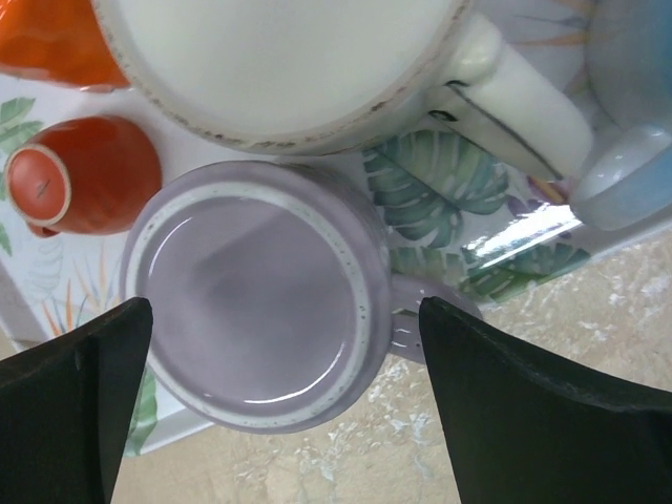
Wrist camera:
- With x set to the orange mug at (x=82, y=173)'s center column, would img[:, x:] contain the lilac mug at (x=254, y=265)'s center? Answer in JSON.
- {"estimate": "yes"}
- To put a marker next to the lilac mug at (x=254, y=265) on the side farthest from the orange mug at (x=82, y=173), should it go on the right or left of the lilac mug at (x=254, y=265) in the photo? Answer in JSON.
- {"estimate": "right"}
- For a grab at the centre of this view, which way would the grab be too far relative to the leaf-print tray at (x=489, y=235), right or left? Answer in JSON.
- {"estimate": "left"}
